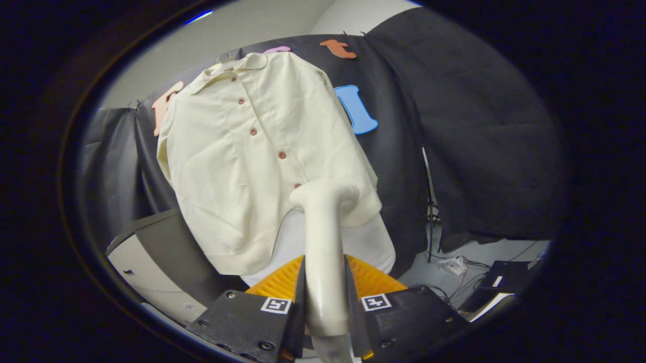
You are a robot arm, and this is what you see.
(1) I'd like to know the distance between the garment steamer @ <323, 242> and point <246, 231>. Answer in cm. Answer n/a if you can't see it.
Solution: 21.4 cm.
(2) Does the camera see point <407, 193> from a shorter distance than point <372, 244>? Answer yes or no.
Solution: No.
